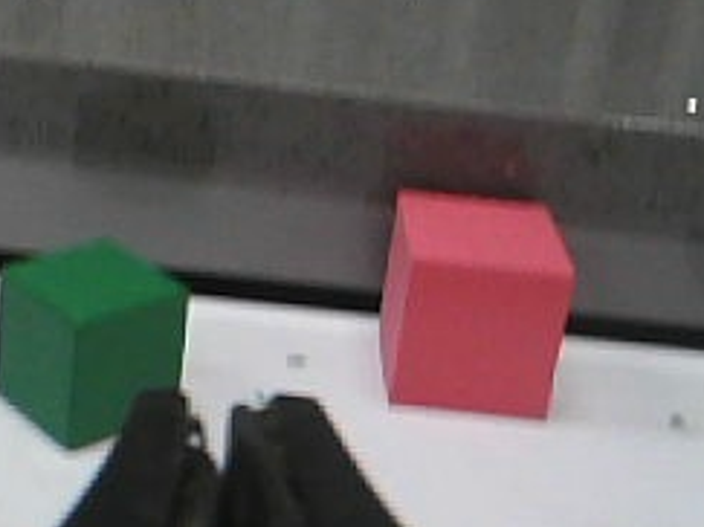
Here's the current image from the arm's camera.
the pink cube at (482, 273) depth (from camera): 50.6 cm
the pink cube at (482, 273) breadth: 6.9 cm
